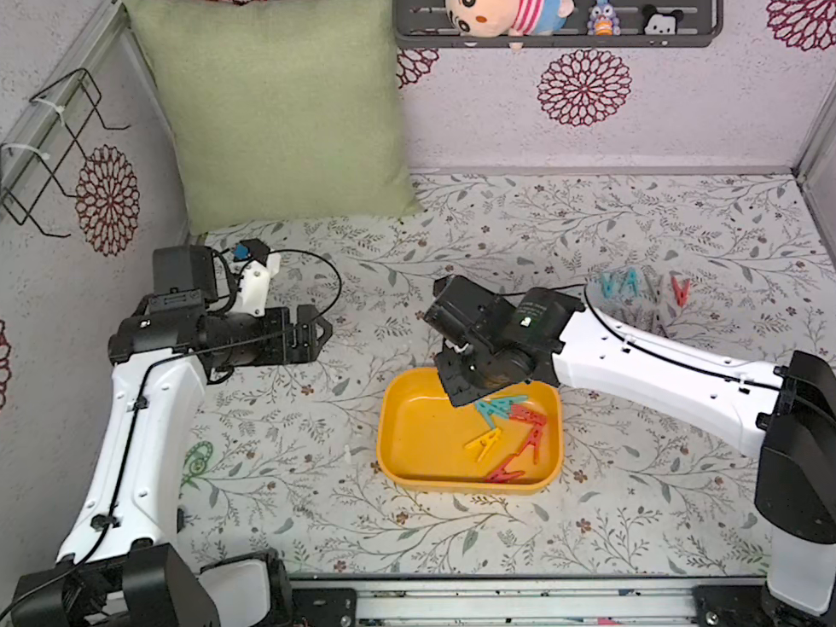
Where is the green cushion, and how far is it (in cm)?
(321, 77), 96.7 cm
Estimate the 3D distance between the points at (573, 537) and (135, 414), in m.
0.572
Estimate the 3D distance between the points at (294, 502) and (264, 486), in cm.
4.8
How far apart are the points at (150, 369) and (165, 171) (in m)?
0.695
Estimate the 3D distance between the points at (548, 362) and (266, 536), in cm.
50.8
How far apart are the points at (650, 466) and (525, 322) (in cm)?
43.2
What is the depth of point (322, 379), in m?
0.965
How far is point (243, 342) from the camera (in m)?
0.556
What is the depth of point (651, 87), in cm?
115.8
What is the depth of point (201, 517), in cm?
84.0
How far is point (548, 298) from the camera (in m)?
0.596
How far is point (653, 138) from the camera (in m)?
1.246
